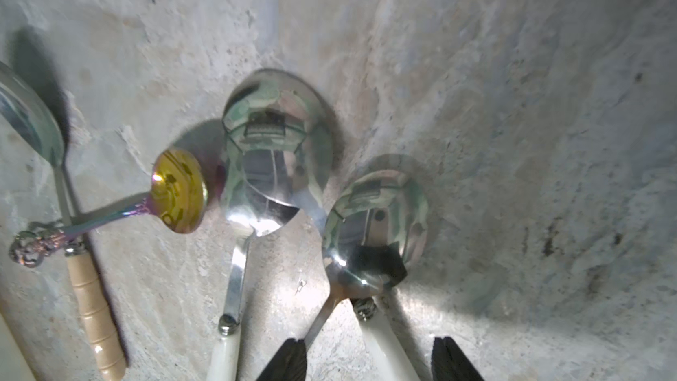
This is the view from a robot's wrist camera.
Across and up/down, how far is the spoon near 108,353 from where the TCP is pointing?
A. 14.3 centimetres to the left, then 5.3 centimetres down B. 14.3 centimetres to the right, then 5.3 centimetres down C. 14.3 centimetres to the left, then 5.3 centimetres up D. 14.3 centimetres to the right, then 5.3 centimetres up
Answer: A
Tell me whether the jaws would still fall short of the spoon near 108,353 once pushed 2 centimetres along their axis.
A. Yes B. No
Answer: A
